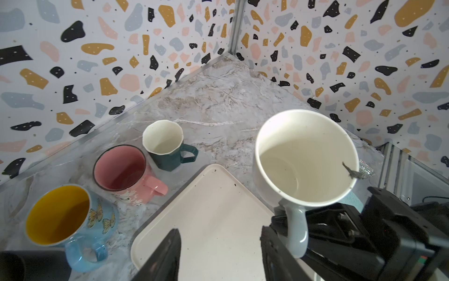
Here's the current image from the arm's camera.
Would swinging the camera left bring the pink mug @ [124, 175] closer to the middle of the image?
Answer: Yes
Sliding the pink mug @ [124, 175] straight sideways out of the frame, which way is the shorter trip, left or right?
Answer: Left
